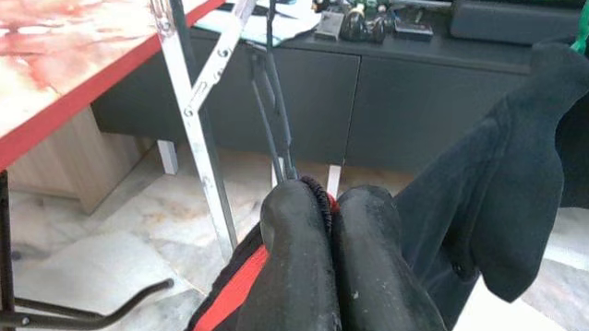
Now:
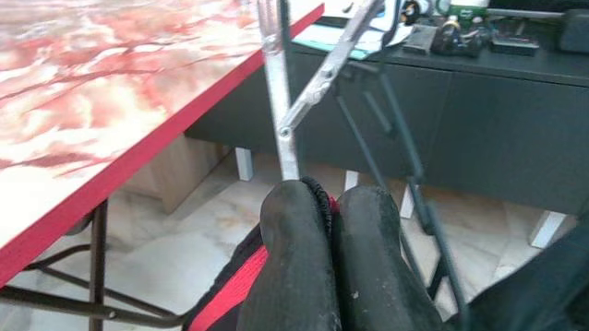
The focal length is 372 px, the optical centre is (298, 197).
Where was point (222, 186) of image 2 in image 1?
[147, 182]
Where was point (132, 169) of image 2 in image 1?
[19, 150]
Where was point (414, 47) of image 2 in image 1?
[324, 33]
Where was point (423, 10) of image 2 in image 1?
out of view
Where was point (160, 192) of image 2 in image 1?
[76, 191]
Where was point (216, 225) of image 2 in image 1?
[143, 222]
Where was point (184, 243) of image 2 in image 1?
[108, 243]
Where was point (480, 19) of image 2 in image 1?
[384, 8]
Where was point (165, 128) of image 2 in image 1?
[54, 110]
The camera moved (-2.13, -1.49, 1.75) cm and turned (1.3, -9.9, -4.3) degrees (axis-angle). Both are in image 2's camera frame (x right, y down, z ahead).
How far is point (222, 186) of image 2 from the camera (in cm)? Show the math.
Same point in image 1: (147, 182)
Lens distortion: small
Corrected for the turn = (147, 182) rotated by (-1.3, 9.9, 4.3) degrees = (219, 183)
Shift in x = 219 - 222 = -3 px, too small to triangulate
Depth ≈ 118.9 cm
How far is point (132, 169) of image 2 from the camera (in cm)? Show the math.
Same point in image 1: (19, 150)
Lens distortion: small
Corrected for the turn = (19, 150) rotated by (-1.3, 9.9, 4.3) degrees = (113, 147)
Shift in y = 147 - 169 = -22 px
Pixels from centre = 147 - 197 = -50 px
Depth = (focal length · move down - pixels from centre · move ahead) / shift = (372 · (-1.49) - (-50) · 1.75) / (-22) = (-554.28 - (-87.5)) / (-22) = -466.78 / (-22) = 21.2 cm
